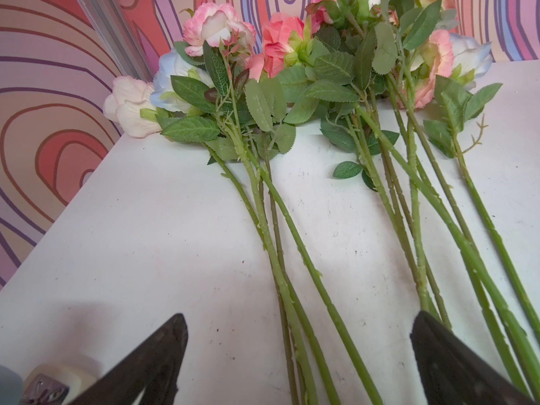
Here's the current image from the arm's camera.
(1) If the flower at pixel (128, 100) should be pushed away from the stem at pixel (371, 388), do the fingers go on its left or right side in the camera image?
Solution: Right.
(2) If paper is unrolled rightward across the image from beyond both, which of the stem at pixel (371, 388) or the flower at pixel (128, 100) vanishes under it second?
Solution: The stem.
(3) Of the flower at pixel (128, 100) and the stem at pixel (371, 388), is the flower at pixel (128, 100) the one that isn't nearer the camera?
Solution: Yes.
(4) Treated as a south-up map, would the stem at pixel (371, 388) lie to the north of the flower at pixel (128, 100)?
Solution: Yes.
